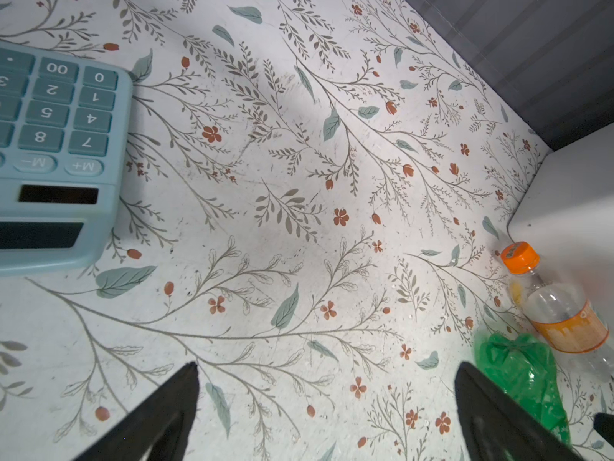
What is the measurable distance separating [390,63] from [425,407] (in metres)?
0.35

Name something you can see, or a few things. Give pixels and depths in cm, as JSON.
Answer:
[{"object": "blue calculator", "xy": [37, 160], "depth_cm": 15.7}]

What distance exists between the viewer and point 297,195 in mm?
231

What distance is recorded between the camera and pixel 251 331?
194 millimetres

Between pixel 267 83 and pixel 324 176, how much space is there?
0.323 feet

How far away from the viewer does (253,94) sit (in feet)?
0.79

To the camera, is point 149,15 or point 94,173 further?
point 149,15

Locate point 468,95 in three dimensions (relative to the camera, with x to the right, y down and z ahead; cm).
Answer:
(23.2, -18.0, 35.4)

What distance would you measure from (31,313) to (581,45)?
2.033 ft

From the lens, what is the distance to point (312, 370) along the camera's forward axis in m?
0.20

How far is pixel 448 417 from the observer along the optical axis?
22.7 cm

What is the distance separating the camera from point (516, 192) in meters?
0.34

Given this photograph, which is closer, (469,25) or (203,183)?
(203,183)

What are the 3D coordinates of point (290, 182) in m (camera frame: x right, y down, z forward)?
(-0.014, -0.040, 0.232)

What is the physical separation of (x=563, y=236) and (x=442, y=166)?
0.459 feet

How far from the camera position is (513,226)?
0.31m

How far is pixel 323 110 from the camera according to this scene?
26.3 cm

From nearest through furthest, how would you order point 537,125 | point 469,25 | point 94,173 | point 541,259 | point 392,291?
point 94,173 → point 392,291 → point 541,259 → point 469,25 → point 537,125
